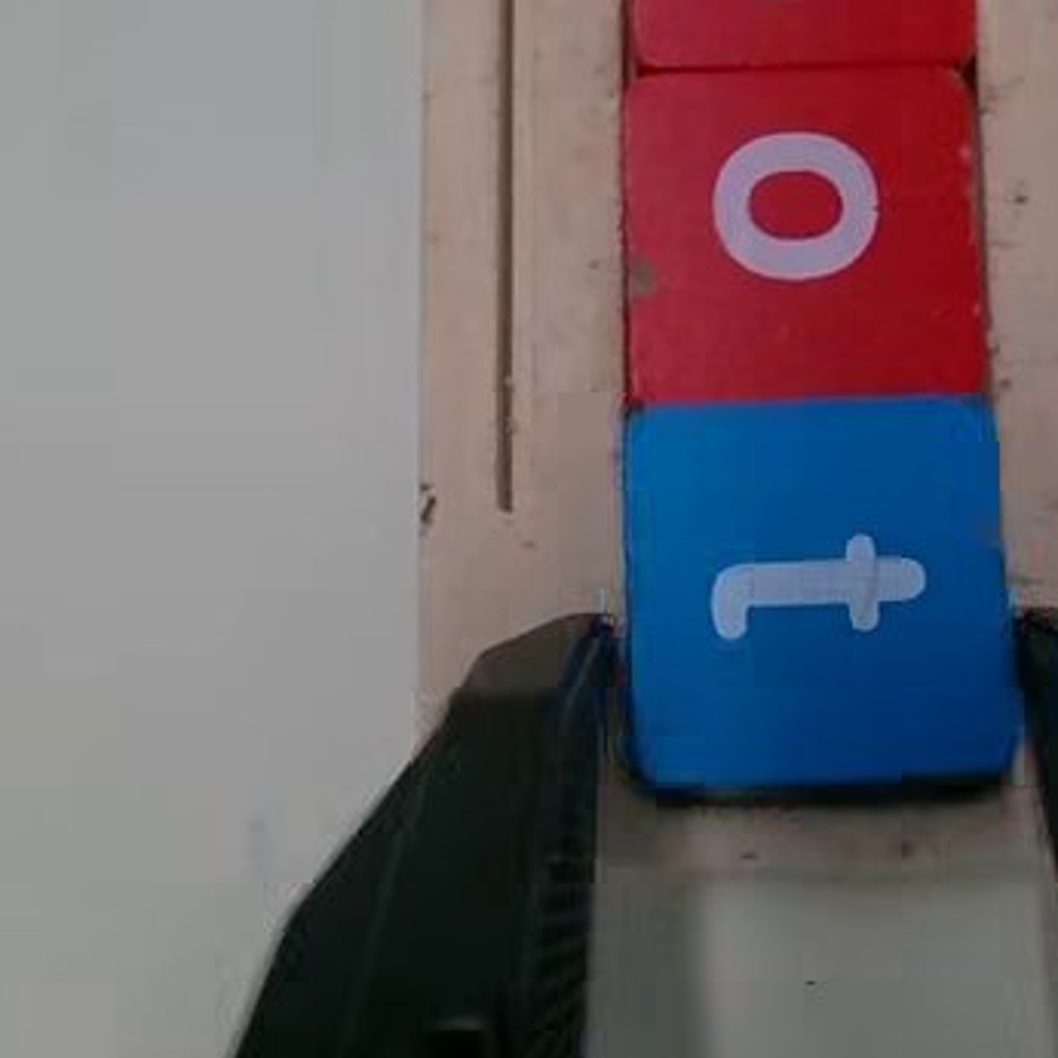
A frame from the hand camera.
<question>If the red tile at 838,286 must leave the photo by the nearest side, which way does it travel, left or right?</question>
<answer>right</answer>
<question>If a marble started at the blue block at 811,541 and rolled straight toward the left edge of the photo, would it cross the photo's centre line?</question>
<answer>yes</answer>
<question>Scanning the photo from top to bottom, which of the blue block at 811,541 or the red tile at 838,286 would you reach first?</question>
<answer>the red tile</answer>
